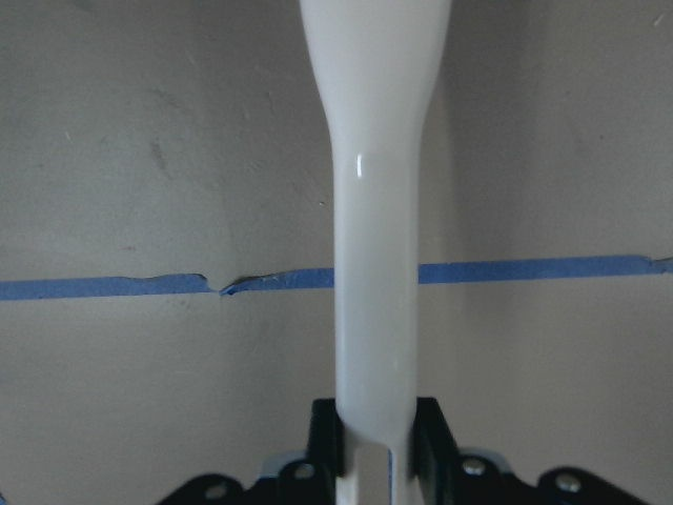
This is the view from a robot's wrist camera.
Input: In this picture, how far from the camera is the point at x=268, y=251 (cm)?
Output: 21.1 centimeters
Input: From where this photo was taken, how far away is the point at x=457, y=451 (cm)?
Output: 12.3 centimeters
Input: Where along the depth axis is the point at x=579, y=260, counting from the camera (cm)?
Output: 20.7 centimeters
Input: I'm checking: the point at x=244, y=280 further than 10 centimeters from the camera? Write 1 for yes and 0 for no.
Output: 1
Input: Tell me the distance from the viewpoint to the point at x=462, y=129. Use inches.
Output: 7.3 inches
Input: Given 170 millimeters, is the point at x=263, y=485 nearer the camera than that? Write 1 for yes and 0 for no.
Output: 1
